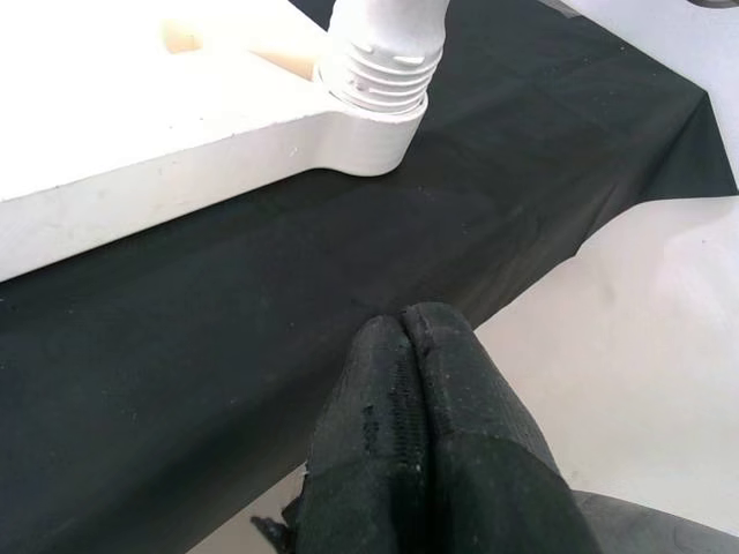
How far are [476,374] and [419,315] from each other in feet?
0.065

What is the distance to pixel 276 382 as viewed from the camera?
0.189m

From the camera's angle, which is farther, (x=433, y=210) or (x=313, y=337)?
(x=433, y=210)

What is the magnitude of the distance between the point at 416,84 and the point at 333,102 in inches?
1.70

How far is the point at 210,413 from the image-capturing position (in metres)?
0.172

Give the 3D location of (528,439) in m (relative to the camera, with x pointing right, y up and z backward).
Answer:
(0.022, -0.021, -0.062)

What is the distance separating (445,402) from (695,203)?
554 millimetres

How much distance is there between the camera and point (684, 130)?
0.454 m

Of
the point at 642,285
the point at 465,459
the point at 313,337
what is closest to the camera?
the point at 465,459

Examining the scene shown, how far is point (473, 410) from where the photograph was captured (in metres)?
0.064

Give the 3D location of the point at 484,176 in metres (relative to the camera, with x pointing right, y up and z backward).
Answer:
(0.077, 0.067, -0.300)

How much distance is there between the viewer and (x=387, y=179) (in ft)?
0.878

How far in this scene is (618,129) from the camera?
383 millimetres

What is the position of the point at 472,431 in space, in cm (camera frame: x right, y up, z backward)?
(1.4, -2.0, -6.1)

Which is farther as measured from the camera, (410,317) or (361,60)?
(361,60)

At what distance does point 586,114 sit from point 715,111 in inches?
7.06

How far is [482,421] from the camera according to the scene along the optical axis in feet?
0.204

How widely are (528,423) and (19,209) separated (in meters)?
0.171

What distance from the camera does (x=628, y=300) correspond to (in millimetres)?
580

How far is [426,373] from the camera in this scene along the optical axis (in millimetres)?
72

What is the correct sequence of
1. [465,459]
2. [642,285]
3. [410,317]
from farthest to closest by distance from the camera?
[642,285] → [410,317] → [465,459]

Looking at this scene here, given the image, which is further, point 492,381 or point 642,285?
point 642,285
